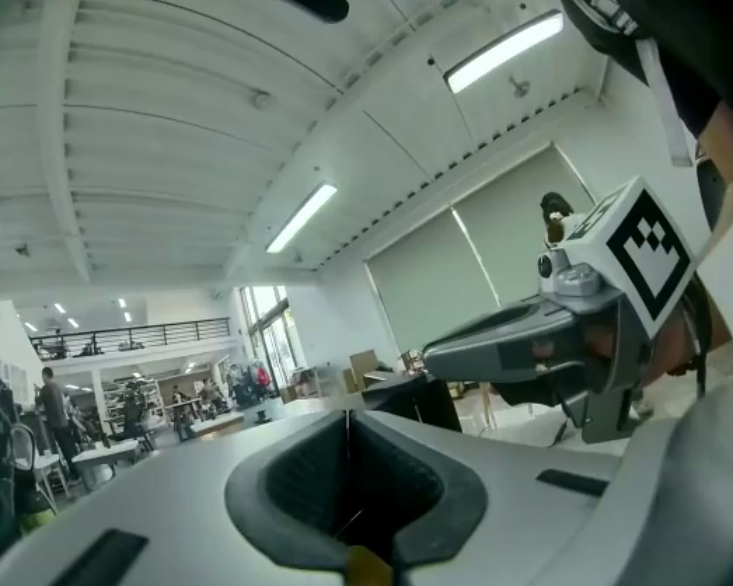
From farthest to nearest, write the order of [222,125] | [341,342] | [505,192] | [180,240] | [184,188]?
[341,342] > [505,192] > [180,240] > [184,188] > [222,125]

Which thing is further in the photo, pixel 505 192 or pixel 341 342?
pixel 341 342

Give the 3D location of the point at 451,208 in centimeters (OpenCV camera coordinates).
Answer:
(140.5, -139.1, 329.7)

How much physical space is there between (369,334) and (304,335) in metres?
1.830

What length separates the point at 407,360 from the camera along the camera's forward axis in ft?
12.255

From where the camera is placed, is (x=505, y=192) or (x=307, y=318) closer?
(x=505, y=192)

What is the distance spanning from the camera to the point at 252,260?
3.263 meters

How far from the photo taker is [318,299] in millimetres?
4658

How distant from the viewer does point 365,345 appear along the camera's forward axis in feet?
13.676

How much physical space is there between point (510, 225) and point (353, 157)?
246.6cm

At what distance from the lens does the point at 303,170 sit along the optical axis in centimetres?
204.9

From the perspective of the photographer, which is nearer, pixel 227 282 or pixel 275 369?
pixel 227 282

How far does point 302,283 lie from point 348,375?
2145 millimetres

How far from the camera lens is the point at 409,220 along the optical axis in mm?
3529

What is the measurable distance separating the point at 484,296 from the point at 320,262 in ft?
10.481

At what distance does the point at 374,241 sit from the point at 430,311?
1601mm

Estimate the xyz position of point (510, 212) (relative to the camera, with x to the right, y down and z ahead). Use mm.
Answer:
(2196, -1237, 2862)

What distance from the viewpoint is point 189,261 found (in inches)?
98.19

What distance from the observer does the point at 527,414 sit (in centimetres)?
172.9

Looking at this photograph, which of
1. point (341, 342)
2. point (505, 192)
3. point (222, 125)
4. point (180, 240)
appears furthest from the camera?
point (341, 342)

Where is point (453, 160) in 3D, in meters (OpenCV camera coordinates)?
(1.288, -1.938, 2.783)

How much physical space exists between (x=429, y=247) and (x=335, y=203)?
67.38 inches

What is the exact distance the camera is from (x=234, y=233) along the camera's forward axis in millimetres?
2480
